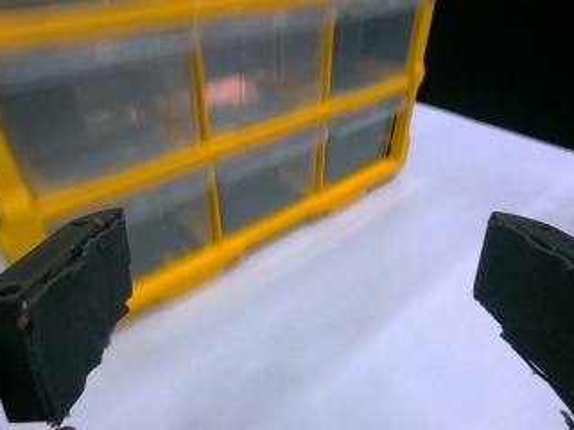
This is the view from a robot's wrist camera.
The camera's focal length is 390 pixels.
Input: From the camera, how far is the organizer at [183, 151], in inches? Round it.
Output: 11 in
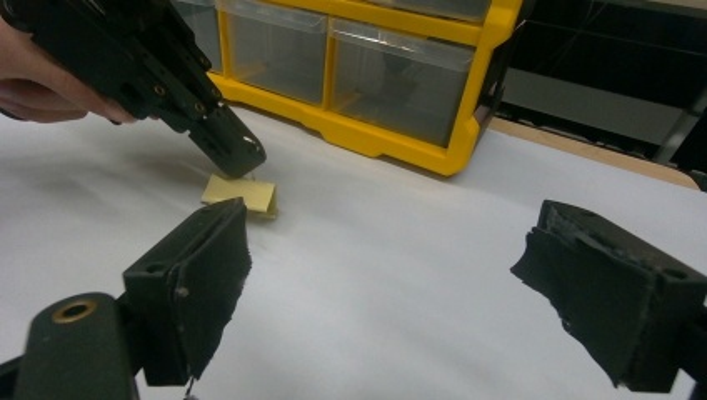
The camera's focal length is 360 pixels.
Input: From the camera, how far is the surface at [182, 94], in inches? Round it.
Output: 7 in
